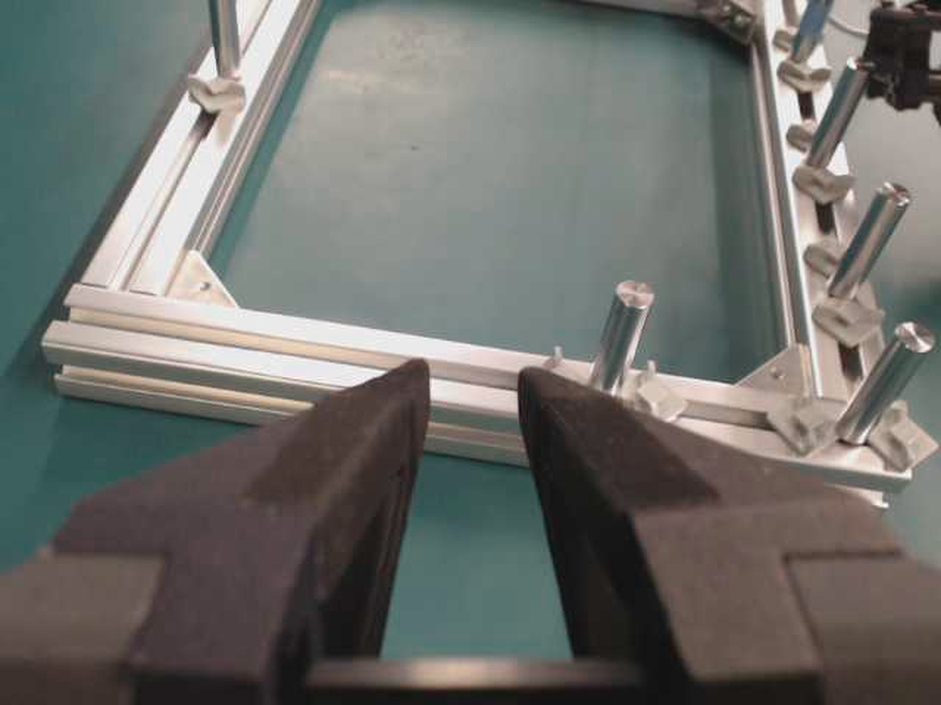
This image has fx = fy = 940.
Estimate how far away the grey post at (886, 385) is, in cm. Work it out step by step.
True size ≈ 1.1 cm
Edges: (869, 373), (899, 394)
Size in the image = √((899 - 869)² + (394 - 373)²) = 37 px
Depth = focal length · true size / size in the image = 940 · 1.1 / 37 = 27.9 cm
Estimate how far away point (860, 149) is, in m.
0.482
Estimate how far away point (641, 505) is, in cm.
8.1
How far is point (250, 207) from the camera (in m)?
0.414
